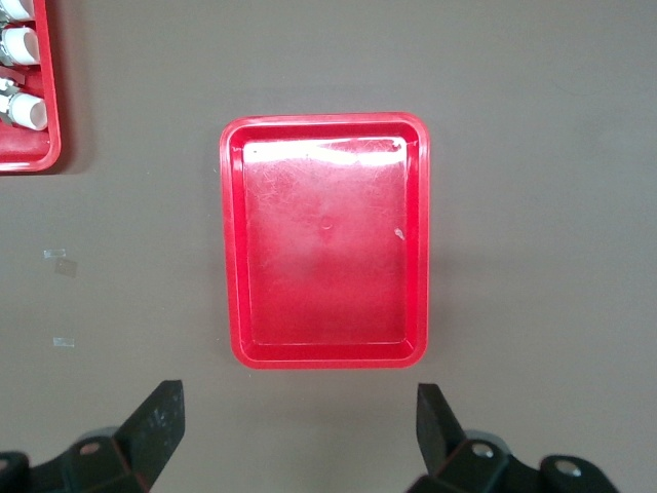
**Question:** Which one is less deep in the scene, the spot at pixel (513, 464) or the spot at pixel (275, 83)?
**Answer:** The spot at pixel (513, 464) is in front.

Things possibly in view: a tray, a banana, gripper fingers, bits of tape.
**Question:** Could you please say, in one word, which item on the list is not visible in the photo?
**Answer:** Banana

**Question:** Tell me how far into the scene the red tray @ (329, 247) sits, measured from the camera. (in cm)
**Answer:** About 54.4 cm.

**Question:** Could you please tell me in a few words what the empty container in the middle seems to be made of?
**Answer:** Shiny, hard plastic

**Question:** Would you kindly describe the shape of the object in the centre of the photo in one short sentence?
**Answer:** It is a rectangle with rounded corners and a raised rim.

